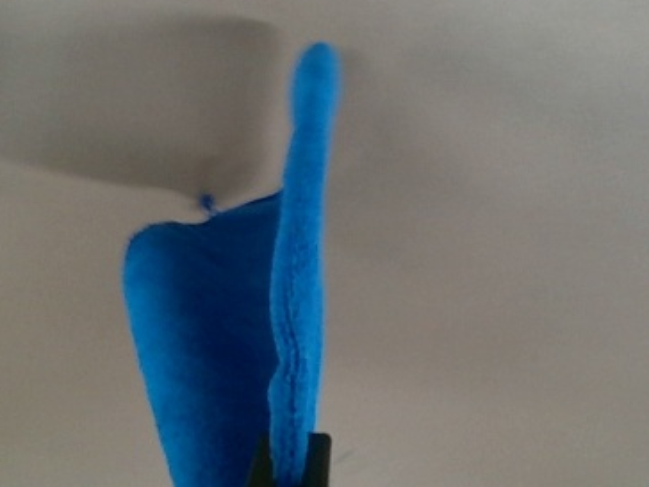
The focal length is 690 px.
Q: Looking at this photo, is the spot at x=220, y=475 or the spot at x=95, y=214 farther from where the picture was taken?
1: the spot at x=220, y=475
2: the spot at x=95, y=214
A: 2
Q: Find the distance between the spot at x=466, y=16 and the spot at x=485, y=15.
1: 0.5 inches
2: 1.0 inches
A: 1
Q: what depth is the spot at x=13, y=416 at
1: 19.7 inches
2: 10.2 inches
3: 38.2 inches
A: 1
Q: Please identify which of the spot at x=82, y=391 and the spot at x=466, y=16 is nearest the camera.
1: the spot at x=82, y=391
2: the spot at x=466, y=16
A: 2
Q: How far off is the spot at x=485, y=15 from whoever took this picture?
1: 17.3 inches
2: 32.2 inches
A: 1
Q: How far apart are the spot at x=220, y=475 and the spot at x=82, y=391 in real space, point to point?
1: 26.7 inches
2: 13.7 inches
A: 2
